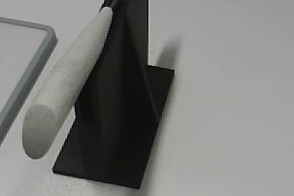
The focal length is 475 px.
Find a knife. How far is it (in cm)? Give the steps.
Pixel: (65, 73)
Edges: (62, 57), (89, 72)
Size in pixels = sqrt((89 - 62)**2 + (72 - 57)**2) = 31 px
Actual size ~ 1.9 cm
Distance = focal length * actual size / size in pixels = 475 * 1.9 / 31 = 29.1 cm
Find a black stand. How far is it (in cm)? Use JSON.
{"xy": [118, 99], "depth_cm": 39.5}
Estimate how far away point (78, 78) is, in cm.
28.8
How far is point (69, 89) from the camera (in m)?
0.28
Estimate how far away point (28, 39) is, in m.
0.51
